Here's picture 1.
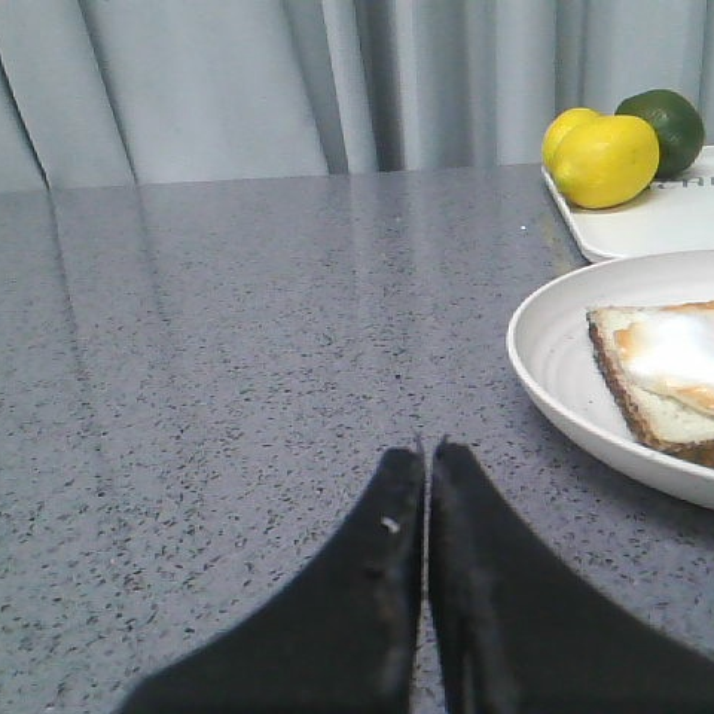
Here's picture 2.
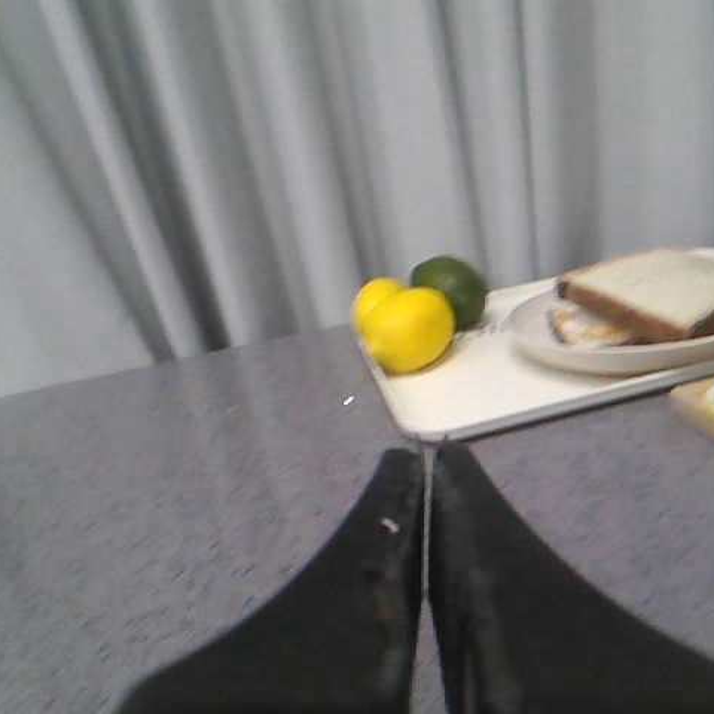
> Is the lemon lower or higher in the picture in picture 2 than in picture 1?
lower
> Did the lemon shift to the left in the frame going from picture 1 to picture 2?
yes
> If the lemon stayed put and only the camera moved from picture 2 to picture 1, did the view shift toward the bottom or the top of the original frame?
the bottom
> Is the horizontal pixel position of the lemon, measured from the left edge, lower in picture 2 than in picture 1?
yes
